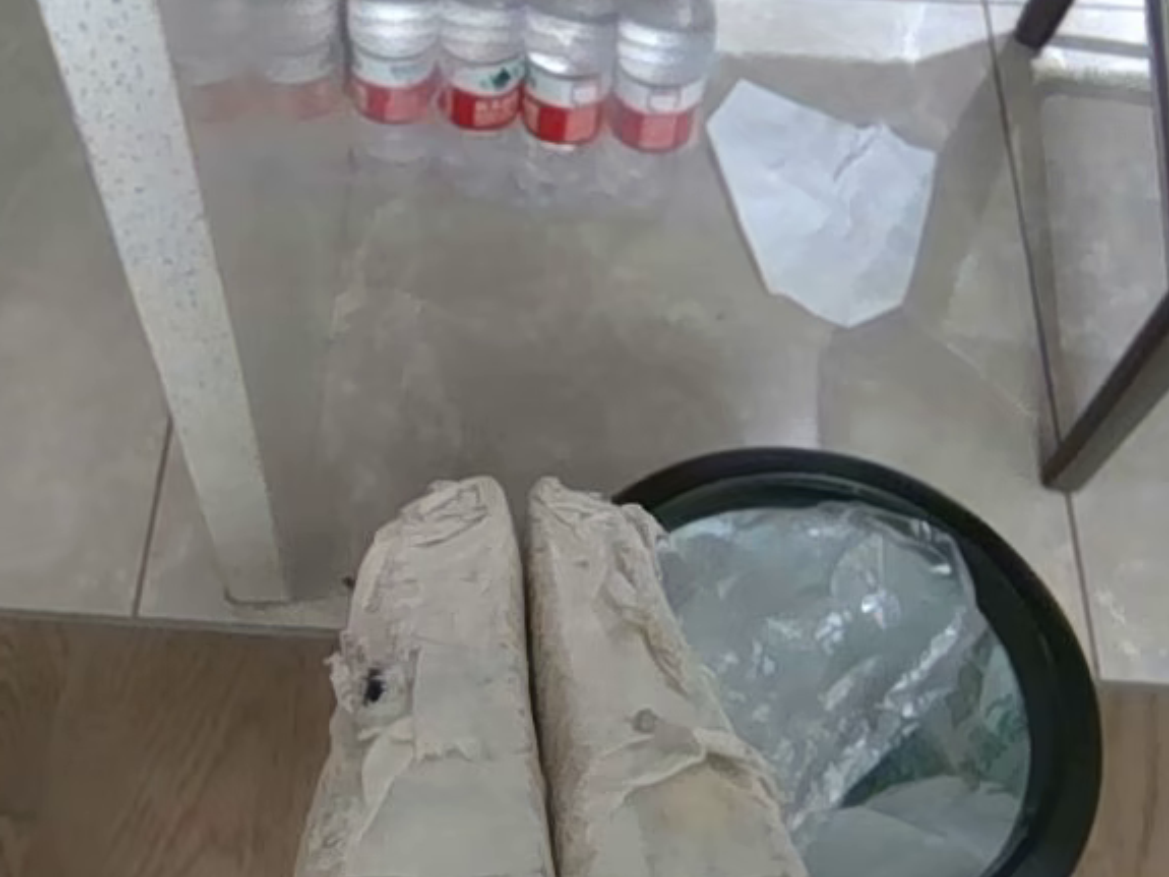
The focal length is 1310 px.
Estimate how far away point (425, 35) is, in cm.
89.3
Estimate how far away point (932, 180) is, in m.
1.025
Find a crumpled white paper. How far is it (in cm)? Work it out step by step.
Location: (822, 200)
Opposite edges: (722, 180), (919, 243)
Apparent size = √((919 - 722)² + (243 - 180)²) = 207 px
Actual size ≈ 15.8 cm
Depth = focal length · actual size / apparent size = 1310 · 15.8 / 207 = 100.0 cm
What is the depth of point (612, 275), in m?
0.982
